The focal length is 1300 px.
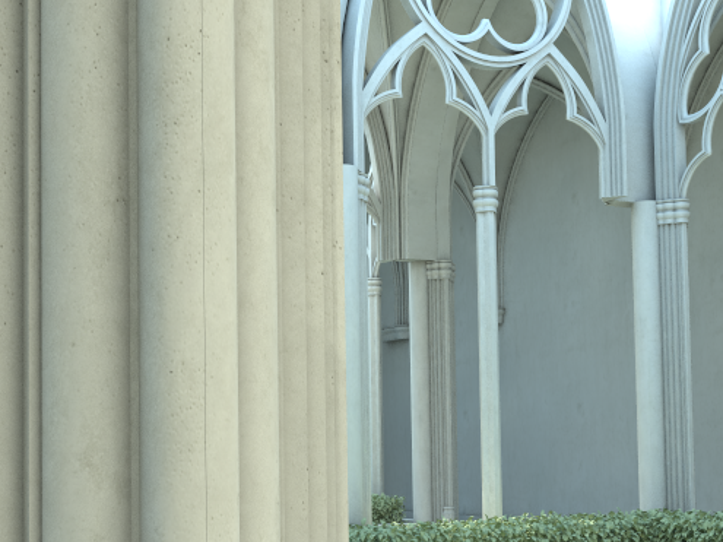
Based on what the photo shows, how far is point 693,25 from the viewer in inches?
521

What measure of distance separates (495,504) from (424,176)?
6332 millimetres

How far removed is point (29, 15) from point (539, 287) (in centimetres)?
2099

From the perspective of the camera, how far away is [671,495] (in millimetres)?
12940

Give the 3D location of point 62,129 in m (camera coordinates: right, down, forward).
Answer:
(-0.39, -0.18, 1.69)

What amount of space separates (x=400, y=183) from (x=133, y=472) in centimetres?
1575

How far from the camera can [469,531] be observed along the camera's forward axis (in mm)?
10682

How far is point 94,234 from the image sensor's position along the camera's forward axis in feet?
5.48

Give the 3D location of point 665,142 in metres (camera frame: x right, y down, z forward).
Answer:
(3.12, -1.31, 13.40)

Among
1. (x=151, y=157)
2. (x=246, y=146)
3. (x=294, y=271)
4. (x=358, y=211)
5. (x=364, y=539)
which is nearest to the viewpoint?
(x=151, y=157)

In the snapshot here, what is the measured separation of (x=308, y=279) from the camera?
76.8 inches

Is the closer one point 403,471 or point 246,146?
point 246,146

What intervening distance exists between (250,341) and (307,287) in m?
0.22

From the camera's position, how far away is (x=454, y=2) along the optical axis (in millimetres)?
16529

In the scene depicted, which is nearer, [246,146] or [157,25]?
[157,25]

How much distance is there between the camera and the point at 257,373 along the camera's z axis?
1.75m

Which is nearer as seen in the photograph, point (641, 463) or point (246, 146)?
point (246, 146)

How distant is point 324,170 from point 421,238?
15.2 meters

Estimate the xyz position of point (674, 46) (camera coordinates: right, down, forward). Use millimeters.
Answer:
(3195, -2288, 13405)

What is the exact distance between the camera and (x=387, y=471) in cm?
2681

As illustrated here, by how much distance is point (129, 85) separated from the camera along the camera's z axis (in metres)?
1.72

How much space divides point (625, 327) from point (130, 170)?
19.2m

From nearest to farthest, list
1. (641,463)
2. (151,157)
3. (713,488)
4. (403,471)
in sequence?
(151,157)
(641,463)
(713,488)
(403,471)
